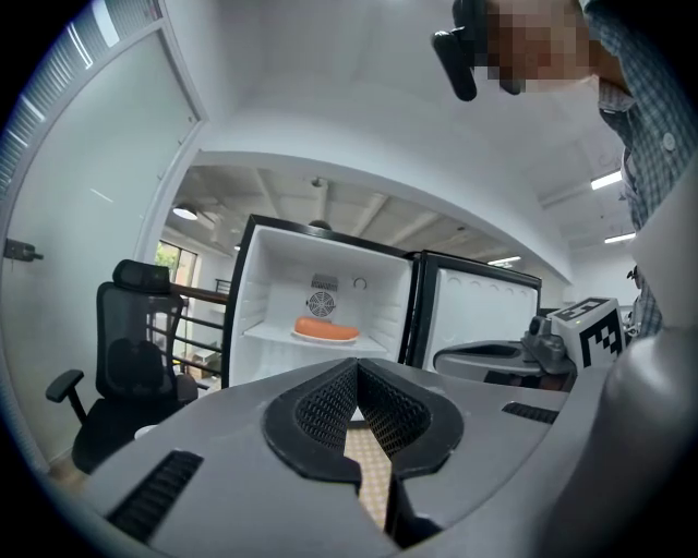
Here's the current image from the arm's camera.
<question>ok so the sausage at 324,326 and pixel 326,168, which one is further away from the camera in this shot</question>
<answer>Pixel 326,168.</answer>
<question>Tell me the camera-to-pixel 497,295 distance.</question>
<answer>34.5 centimetres.</answer>
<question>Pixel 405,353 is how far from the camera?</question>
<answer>37.1 centimetres.</answer>
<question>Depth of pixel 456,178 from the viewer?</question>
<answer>143.2 centimetres.</answer>
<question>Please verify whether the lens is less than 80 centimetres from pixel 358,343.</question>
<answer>Yep.</answer>
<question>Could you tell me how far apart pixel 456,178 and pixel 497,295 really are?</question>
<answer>172.1 centimetres.</answer>
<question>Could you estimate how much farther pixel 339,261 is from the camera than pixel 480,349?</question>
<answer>33.5 centimetres.</answer>
